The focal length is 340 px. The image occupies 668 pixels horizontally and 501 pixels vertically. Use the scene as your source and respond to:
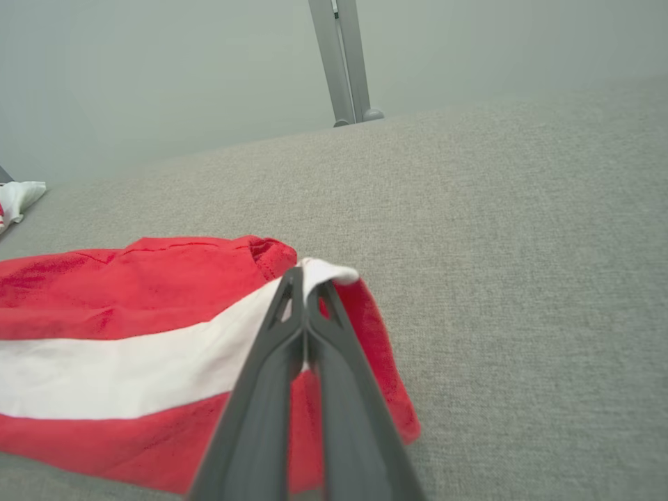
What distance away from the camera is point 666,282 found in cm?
17.8

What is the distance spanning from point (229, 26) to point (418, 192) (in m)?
0.482

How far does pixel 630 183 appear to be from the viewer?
228 millimetres

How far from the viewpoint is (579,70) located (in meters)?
0.526

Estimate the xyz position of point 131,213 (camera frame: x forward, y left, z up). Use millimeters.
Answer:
(327, 206, 37)

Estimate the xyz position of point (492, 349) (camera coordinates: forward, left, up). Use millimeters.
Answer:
(170, -74, -47)

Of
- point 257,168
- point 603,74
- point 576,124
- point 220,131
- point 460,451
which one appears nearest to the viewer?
point 460,451

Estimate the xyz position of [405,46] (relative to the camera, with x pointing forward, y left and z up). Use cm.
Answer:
(53.1, -10.8, 31.1)

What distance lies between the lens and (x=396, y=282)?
0.205 m

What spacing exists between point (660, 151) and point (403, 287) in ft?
0.658

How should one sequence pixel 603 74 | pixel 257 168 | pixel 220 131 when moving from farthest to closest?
pixel 220 131 → pixel 603 74 → pixel 257 168

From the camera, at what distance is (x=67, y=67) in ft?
1.956

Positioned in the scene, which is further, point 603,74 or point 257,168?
point 603,74

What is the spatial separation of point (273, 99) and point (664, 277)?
576mm

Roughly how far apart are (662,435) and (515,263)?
9.2 centimetres

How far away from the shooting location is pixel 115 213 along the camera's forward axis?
0.339m

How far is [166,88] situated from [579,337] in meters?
0.706

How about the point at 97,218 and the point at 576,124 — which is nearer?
the point at 576,124

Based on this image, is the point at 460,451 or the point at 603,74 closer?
the point at 460,451

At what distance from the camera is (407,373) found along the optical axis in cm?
16.9

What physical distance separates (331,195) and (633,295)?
0.187m

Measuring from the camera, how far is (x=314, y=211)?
0.870ft

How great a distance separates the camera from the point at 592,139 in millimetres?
266
